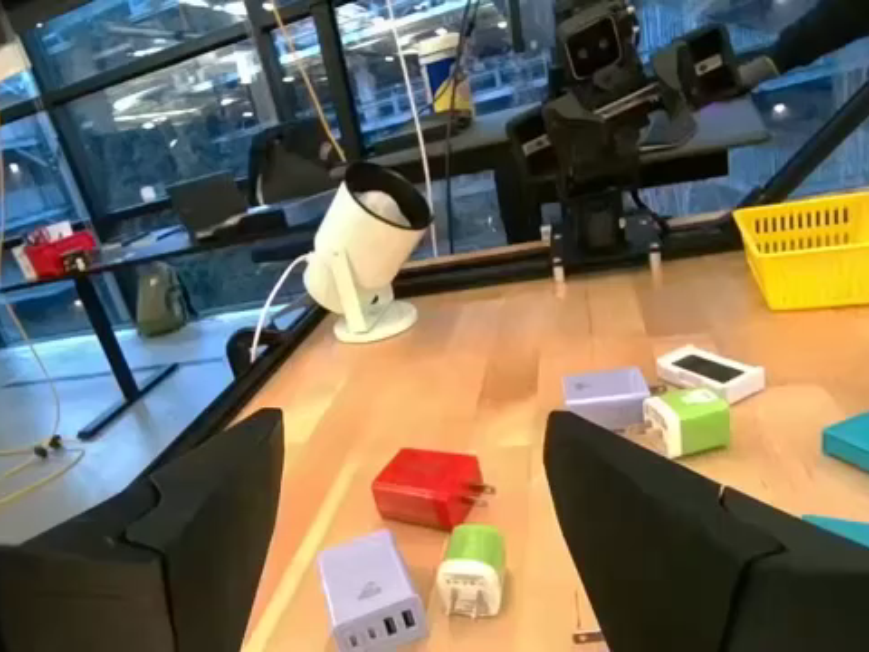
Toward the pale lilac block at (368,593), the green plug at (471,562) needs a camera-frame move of 2.0in to the left, 0.6in down and 0.0in forward.
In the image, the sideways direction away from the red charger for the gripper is left.
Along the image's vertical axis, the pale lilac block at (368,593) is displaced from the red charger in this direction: down.
